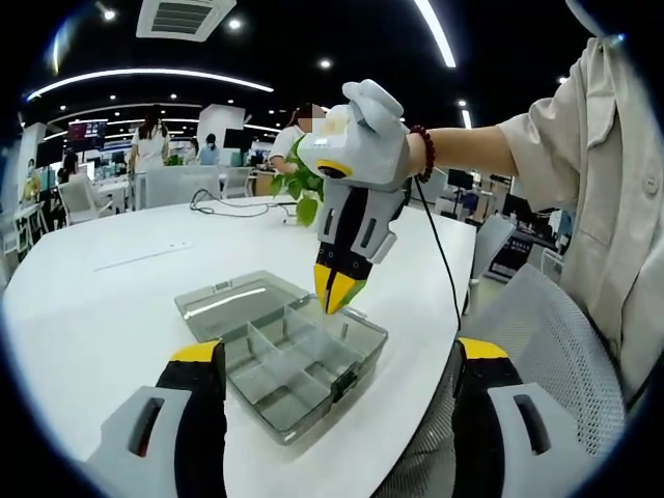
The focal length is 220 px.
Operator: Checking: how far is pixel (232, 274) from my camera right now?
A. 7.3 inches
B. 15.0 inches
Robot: B.
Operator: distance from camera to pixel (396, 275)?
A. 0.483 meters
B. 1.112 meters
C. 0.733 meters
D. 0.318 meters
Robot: A.
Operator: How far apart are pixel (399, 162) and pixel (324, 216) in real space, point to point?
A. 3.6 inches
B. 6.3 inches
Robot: A.
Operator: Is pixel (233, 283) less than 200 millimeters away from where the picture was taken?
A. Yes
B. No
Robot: B.
